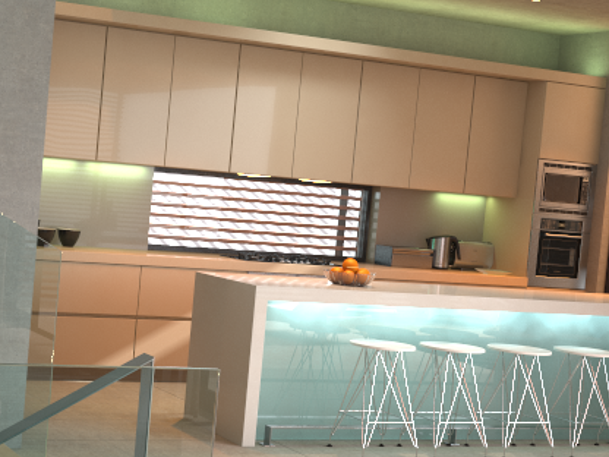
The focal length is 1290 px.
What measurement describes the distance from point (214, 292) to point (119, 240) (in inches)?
85.4

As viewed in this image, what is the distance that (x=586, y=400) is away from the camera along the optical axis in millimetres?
8572

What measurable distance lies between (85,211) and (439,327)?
2.91 m

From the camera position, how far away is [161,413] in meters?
3.13

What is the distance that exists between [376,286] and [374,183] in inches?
89.9

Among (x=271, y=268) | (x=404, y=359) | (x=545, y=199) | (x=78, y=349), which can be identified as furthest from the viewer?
(x=545, y=199)

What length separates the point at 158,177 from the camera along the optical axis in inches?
388

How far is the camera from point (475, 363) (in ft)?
26.6

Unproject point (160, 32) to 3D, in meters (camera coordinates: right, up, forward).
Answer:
(-1.03, 1.40, 9.21)

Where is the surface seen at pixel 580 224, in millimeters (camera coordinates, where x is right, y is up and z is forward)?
(2233, 27, 10907)

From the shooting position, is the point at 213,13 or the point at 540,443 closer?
the point at 540,443

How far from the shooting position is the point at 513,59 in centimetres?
1122

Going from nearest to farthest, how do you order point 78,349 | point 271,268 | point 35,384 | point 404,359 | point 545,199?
point 35,384 < point 404,359 < point 78,349 < point 271,268 < point 545,199

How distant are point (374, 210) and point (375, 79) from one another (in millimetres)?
1169

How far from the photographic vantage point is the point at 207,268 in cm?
924

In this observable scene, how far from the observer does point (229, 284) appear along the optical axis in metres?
7.43

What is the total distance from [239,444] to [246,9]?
399 centimetres

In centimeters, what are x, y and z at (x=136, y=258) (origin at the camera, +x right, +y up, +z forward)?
(-117, -21, 897)

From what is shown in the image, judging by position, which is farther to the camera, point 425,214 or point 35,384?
point 425,214

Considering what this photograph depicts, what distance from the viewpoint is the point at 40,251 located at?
203 inches

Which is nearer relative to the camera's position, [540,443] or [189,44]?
[540,443]

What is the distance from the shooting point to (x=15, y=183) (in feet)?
21.1

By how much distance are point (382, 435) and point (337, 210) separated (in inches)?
131
